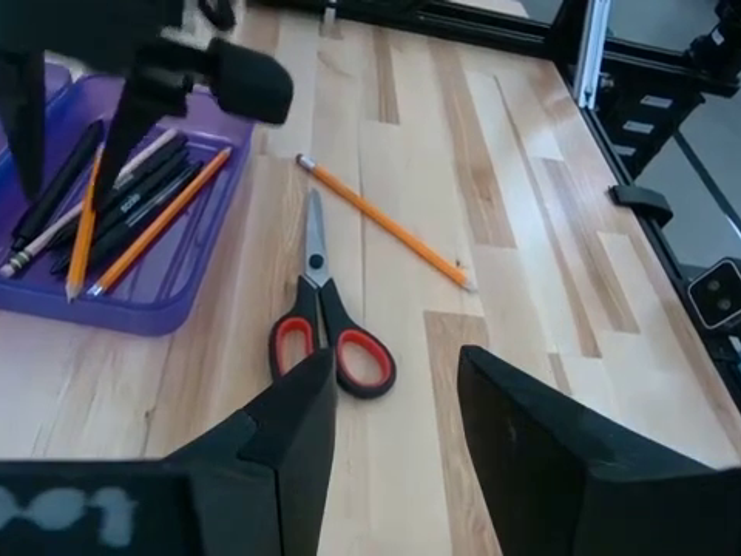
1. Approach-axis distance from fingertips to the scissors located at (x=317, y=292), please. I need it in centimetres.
approximately 22.2 cm
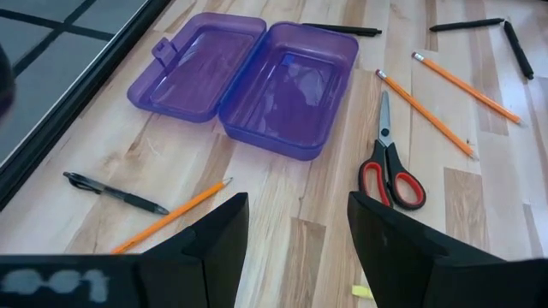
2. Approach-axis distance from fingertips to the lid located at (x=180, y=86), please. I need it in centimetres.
approximately 32.2 cm
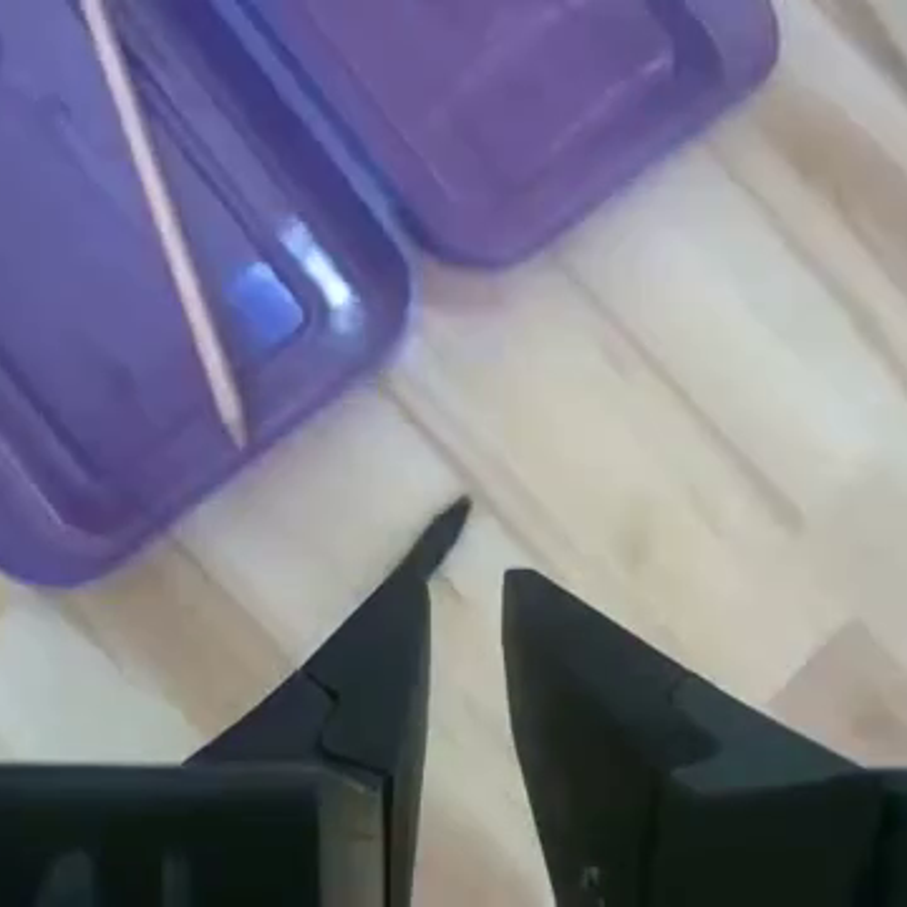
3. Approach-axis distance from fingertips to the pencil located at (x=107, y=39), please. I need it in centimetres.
approximately 18.1 cm
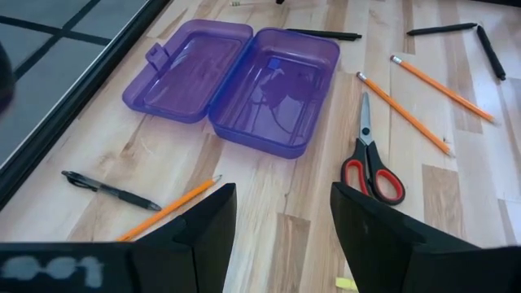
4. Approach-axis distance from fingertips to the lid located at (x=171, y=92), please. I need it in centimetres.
approximately 31.8 cm
